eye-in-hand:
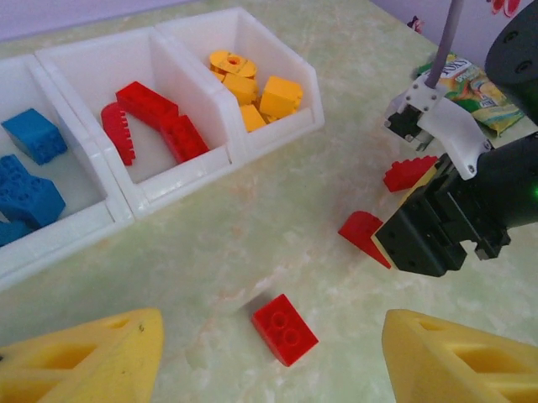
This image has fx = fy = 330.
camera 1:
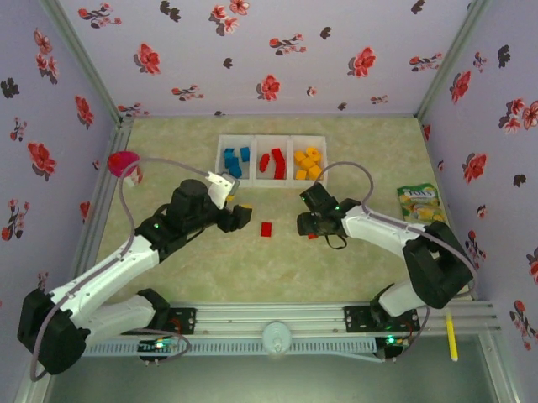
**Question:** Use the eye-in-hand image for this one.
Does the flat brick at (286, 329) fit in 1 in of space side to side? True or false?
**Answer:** false

